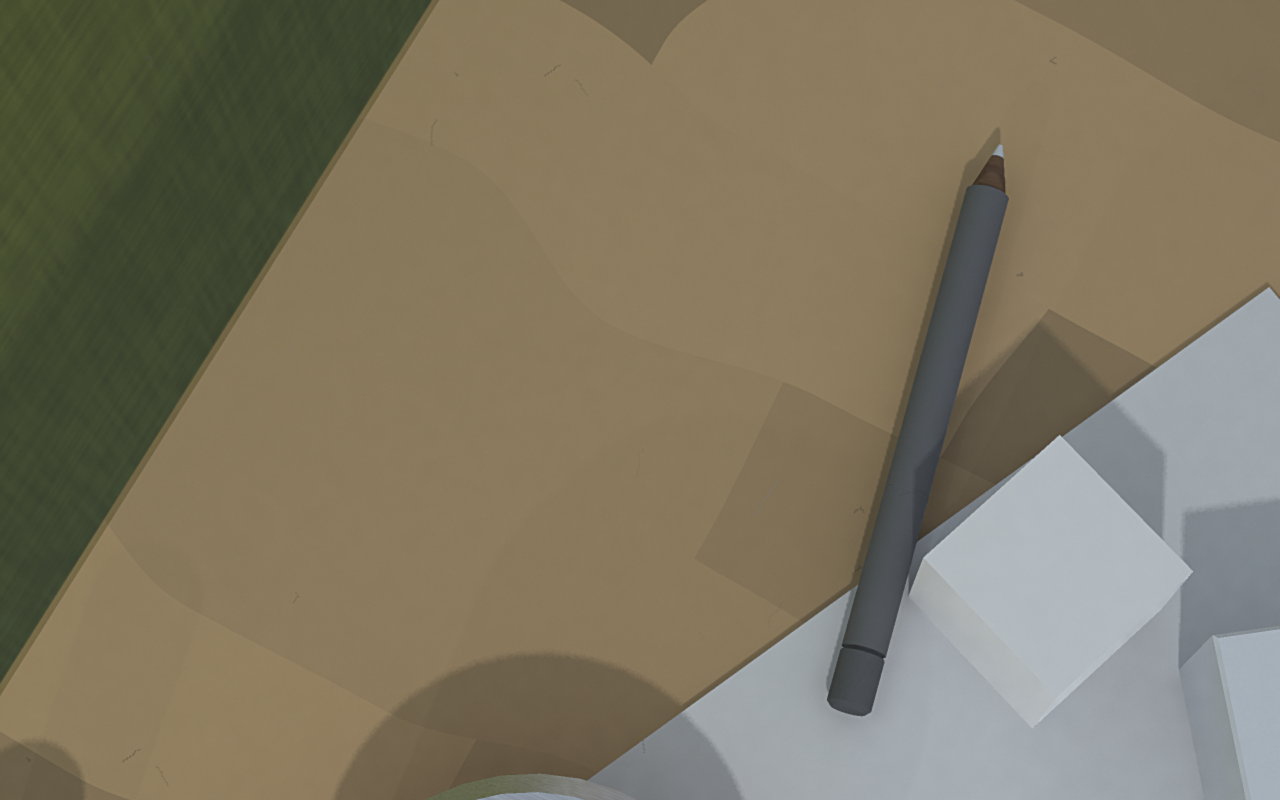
1. Find the distance between the cube at (1046, 581) and the camera.
1) 1108 millimetres
2) 508 millimetres
3) 2418 millimetres
4) 5276 millimetres
2) 508 millimetres
2. What distance is the pen at (920, 443) from the camera at?
1) 294 millimetres
2) 159 millimetres
3) 543 millimetres
4) 1003 millimetres
3) 543 millimetres
3. What is the true 3D distance from the cube at (1046, 581) to the pen at (920, 443)?
1) 48 millimetres
2) 72 millimetres
1) 48 millimetres
4. How far are the spot at (277, 467) and the spot at (143, 327) from each other?
1) 281 millimetres
2) 482 millimetres
2) 482 millimetres
5. How far does the spot at (277, 467) lie from the point of view of this shot?
1) 887 millimetres
2) 555 millimetres
3) 348 millimetres
2) 555 millimetres
6. When you look at this picture and think about how far things are from the camera, which would you say is nearer, the spot at (1276, 705) or the spot at (43, 560)?
1) the spot at (1276, 705)
2) the spot at (43, 560)
1) the spot at (1276, 705)
